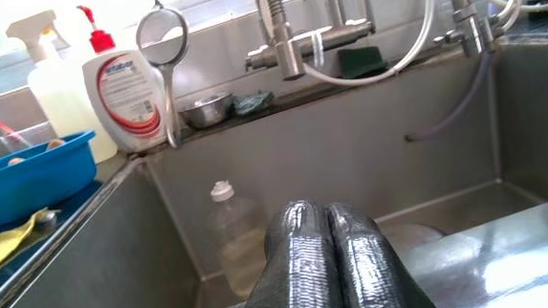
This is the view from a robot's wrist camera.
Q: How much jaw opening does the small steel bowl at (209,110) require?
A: 3.9 centimetres
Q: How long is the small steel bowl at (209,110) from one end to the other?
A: 7.4 centimetres
